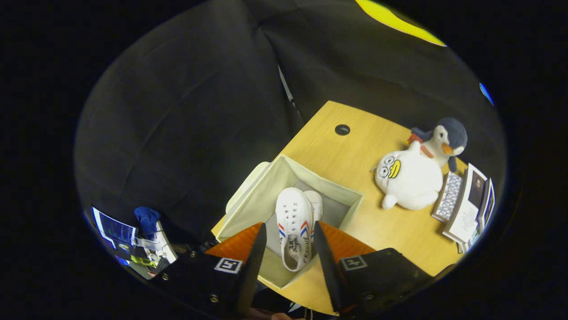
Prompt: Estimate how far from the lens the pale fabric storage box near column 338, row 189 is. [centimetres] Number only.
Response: 26.1

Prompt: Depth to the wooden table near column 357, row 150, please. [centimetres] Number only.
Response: 45.6

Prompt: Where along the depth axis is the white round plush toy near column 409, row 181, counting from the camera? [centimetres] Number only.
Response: 24.6

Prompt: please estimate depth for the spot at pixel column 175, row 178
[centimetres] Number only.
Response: 68.2

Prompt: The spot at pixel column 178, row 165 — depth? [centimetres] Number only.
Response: 66.5

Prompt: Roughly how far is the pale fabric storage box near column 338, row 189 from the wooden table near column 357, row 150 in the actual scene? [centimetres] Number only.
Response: 26.2

